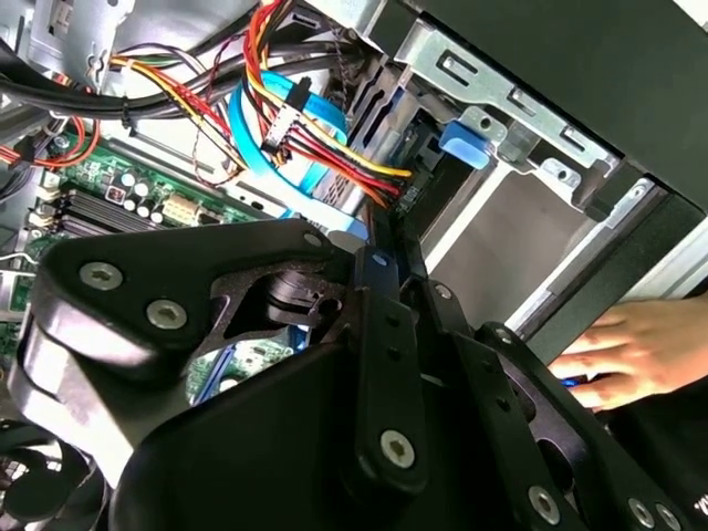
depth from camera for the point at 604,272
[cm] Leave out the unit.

16

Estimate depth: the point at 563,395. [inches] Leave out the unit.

4

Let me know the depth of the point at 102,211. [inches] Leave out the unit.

11

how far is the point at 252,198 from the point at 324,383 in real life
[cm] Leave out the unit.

25

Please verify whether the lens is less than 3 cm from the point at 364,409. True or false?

False

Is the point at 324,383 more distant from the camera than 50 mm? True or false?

True

